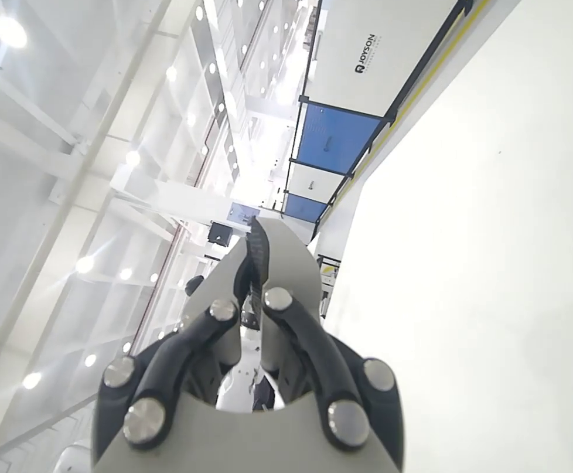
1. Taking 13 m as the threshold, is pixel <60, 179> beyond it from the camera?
nope
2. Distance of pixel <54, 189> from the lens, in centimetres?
Depth: 526 cm.
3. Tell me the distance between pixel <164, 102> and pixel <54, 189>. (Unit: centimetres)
About 359 cm apart.
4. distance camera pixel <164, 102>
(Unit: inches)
Depth: 270 in.
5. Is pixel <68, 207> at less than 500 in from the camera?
yep
